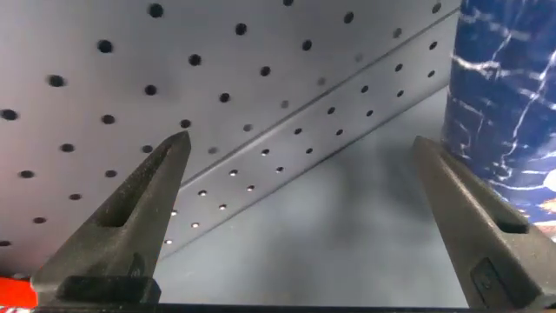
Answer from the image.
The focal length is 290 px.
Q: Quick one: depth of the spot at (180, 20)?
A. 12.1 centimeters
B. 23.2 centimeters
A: A
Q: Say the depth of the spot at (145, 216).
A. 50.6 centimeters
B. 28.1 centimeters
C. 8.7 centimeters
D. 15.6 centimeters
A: C
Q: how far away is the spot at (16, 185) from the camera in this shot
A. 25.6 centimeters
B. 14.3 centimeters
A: B
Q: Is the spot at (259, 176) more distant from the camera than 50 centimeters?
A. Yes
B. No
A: B
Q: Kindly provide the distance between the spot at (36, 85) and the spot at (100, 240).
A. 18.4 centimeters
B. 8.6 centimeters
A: B
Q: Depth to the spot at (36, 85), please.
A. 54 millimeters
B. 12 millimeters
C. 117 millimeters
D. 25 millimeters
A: C
